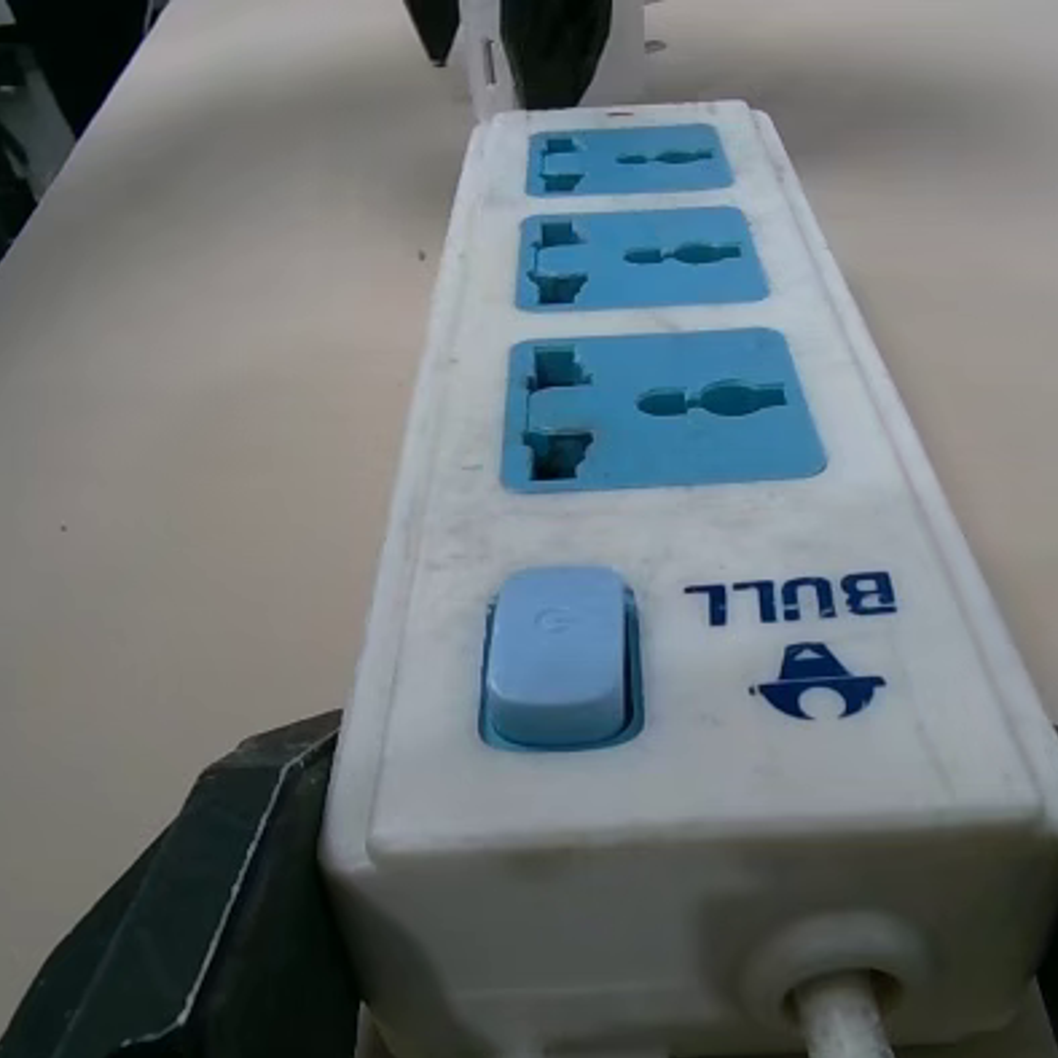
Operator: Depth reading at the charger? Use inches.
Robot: Estimated at 2.9 inches.
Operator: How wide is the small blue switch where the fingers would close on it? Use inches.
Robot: Probably around 0.4 inches.
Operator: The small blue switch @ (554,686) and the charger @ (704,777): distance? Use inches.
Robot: Just about 0.5 inches.
